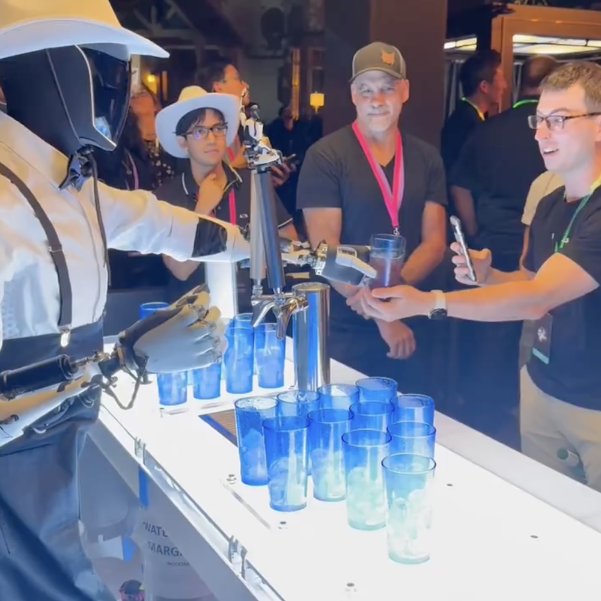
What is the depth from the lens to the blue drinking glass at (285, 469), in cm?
103.2
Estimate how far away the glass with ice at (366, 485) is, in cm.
97.9
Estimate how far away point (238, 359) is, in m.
1.483
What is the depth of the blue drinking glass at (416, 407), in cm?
112.4
